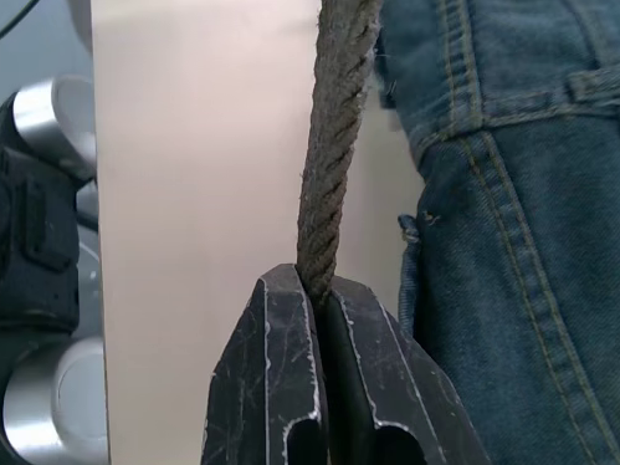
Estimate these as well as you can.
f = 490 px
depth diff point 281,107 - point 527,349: 6.6 centimeters.
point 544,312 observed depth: 16.7 centimeters.
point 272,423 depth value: 5.6 centimeters.
